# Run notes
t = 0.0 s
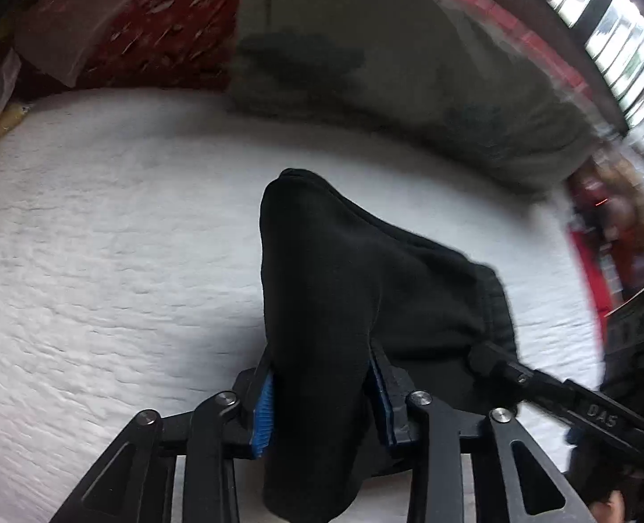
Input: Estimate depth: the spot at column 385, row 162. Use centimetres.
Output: 32 centimetres
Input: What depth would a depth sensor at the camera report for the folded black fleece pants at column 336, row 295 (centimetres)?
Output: 10 centimetres
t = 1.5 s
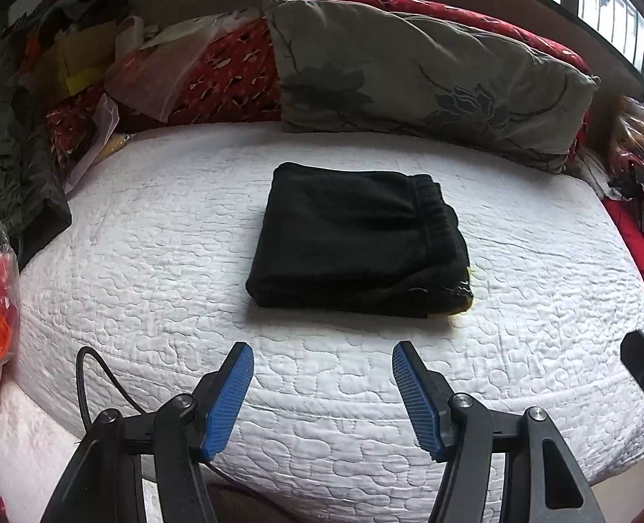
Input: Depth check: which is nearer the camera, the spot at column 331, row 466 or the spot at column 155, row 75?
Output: the spot at column 331, row 466
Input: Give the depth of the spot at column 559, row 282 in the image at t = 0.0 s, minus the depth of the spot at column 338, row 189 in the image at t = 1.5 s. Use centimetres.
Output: 9 centimetres
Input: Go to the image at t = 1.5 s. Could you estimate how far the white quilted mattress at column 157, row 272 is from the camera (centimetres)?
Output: 25 centimetres
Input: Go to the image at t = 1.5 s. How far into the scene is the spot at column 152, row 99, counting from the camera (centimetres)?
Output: 47 centimetres
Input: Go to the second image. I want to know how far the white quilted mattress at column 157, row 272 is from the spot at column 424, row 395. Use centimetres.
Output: 27 centimetres
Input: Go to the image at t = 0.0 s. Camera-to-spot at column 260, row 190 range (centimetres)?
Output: 24 centimetres
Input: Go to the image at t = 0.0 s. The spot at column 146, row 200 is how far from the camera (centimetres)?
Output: 20 centimetres
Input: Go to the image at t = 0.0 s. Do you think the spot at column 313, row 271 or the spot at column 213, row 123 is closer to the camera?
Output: the spot at column 313, row 271
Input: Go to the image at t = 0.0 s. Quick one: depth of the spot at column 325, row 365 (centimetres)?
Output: 9 centimetres
